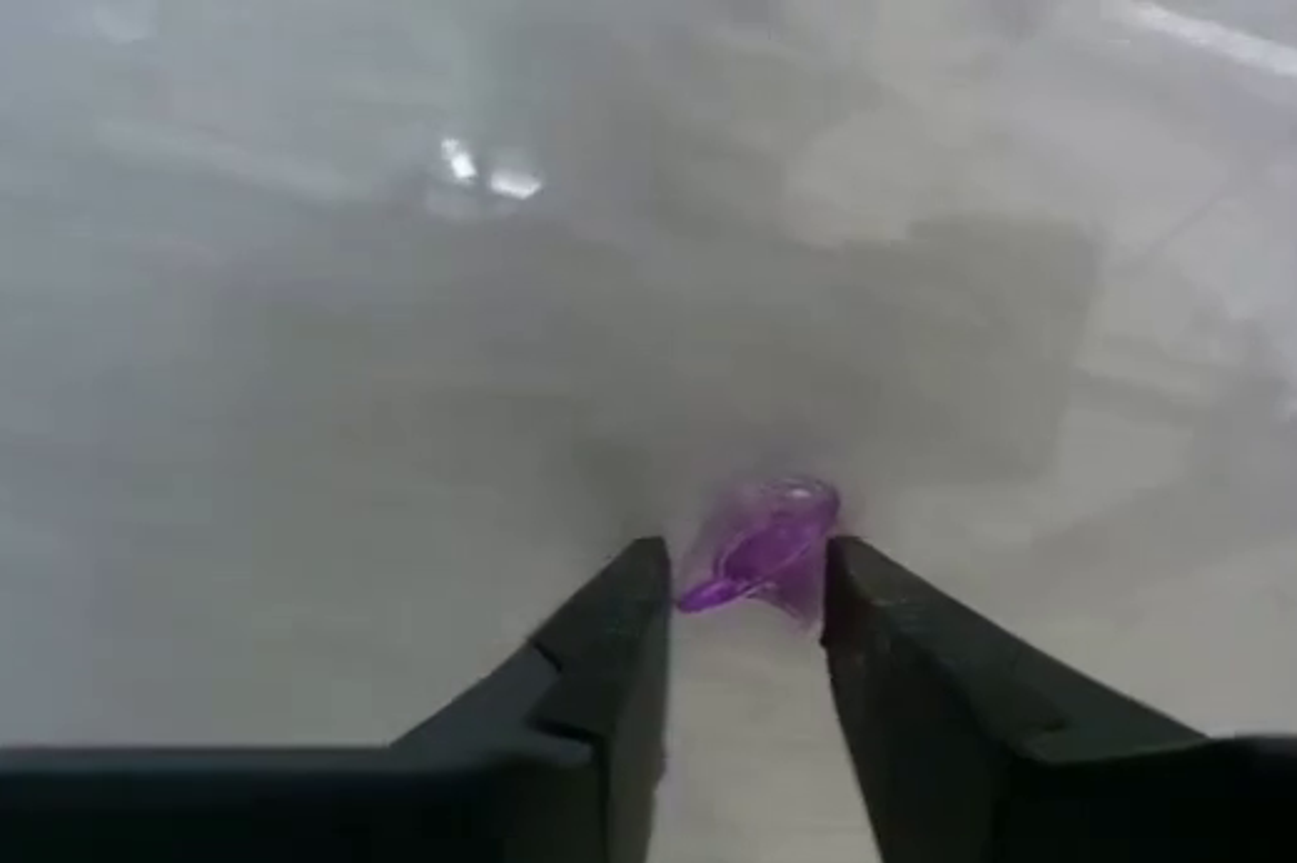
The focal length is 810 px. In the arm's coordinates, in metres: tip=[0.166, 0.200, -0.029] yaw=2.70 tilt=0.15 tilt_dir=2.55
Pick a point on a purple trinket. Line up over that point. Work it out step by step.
Purple trinket: at (761, 549)
Spot straight below the gripper: (765, 581)
Offset right in the picture ≈ -0.002 m
Offset up in the picture ≈ 0.009 m
Picture right, in the arm's axes = (cos(yaw), sin(yaw)) = (cos(2.70), sin(2.70)) = (-0.904, 0.427)
Picture up, in the arm's axes = (-sin(yaw), cos(yaw)) = (-0.427, -0.904)
Move = offset right · picture right + offset up · picture up = -0.002 · (-0.904, 0.427) + 0.009 · (-0.427, -0.904) = (-0.002, -0.009) m
New position = tip + move = (0.166, 0.200) + (-0.002, -0.009) = (0.164, 0.191) m
Length of the move = √((-0.002)² + (-0.009)²) = 0.009 m
Lined up already (within 0.02 m)? 0.009 < 0.02, so yes
